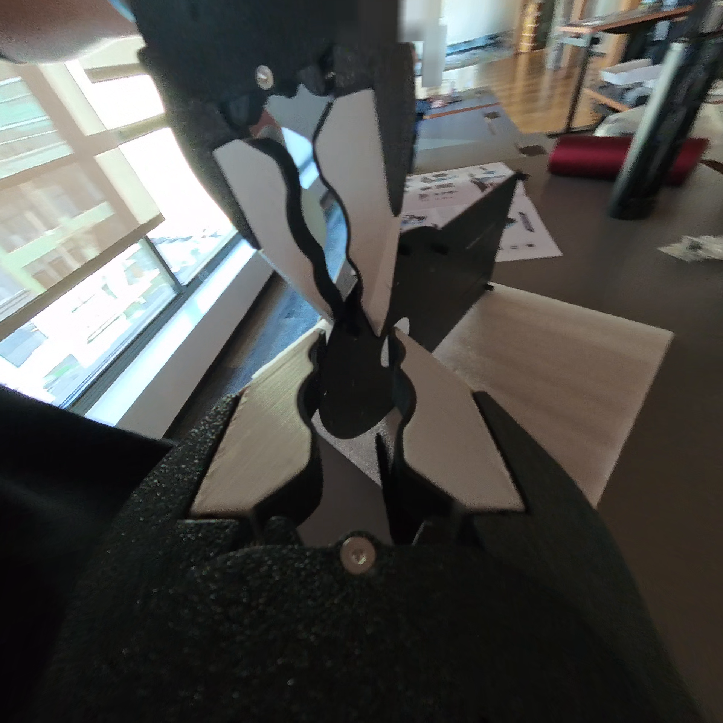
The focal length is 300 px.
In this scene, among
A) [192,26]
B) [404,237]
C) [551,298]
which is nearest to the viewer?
[192,26]

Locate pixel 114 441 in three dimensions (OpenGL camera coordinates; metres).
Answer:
(-0.242, -0.079, -0.297)

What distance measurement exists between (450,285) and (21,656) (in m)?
0.369

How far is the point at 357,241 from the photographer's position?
0.131 m

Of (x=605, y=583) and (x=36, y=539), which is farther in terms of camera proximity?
(x=36, y=539)

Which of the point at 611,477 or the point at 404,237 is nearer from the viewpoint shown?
the point at 404,237

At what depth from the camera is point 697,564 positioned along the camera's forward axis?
0.567ft

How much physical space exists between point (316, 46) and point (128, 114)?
2453mm

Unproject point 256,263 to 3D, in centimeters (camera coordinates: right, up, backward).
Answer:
(-85.2, 80.0, -246.3)

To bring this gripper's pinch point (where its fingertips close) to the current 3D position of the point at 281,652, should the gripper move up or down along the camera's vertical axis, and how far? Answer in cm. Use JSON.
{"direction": "down", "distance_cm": 5.5}

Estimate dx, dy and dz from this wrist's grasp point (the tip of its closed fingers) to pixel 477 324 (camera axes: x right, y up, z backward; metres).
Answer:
(0.129, 0.026, -0.181)

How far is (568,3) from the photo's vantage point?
4715mm

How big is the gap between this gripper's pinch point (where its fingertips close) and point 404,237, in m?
0.065

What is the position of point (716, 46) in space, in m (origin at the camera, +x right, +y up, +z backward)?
(0.358, 0.319, -0.307)

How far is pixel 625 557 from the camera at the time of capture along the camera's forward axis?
18.1cm

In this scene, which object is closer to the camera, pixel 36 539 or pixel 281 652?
pixel 281 652

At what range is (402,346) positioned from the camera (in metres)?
0.117

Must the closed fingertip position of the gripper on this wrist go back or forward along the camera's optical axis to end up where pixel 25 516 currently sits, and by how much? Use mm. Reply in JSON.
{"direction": "forward", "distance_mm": 49}

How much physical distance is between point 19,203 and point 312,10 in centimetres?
201.4

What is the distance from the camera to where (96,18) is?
0.178 metres

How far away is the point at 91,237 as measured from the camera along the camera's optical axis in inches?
60.24

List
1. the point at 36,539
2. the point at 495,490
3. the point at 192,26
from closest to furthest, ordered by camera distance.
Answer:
the point at 495,490 < the point at 192,26 < the point at 36,539

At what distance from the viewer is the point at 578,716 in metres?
0.037

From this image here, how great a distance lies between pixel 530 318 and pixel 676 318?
12.9 centimetres

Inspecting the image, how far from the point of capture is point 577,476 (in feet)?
0.700

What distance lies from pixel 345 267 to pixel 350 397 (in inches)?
11.65

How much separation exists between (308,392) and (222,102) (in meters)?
0.108
